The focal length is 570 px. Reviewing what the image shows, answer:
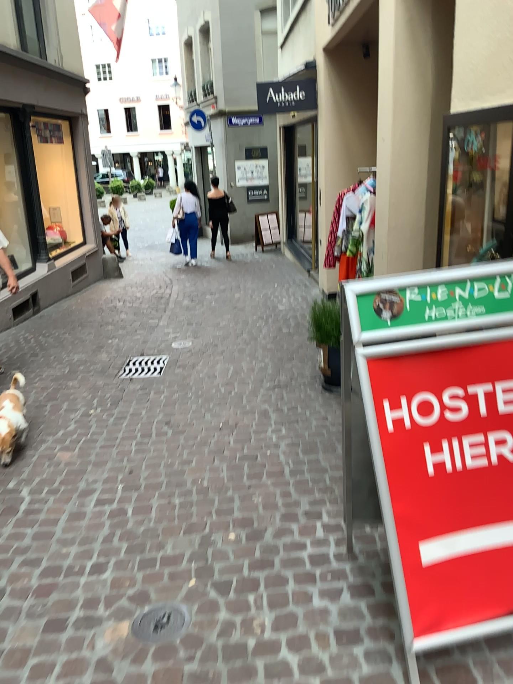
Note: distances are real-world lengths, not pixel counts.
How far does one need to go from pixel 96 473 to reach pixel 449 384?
6.78ft

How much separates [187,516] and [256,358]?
2378 millimetres

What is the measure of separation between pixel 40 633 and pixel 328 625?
1001 mm

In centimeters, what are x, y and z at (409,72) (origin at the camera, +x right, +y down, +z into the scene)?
(93, -159, 345)

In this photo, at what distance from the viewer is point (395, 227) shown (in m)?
3.69

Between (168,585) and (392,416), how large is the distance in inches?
44.3

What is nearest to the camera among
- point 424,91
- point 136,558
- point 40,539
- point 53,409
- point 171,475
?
point 136,558

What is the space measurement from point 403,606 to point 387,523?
0.78 feet

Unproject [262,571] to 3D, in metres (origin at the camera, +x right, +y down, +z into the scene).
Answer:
(0.03, 0.92, 2.20)

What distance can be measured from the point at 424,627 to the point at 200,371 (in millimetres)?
3139

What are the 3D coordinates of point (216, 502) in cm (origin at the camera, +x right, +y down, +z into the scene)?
(-19, 80, 271)

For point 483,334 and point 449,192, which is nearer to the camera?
point 483,334

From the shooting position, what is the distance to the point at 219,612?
2.01m

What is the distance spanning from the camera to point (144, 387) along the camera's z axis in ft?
14.2

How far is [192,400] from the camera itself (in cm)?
402

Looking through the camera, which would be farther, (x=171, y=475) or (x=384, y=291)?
(x=171, y=475)

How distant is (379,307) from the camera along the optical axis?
1738 millimetres

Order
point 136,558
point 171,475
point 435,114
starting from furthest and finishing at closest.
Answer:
1. point 171,475
2. point 435,114
3. point 136,558

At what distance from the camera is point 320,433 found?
3.40 meters

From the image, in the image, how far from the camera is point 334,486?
2.79m

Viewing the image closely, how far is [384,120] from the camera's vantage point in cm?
365

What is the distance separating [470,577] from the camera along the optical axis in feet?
5.74
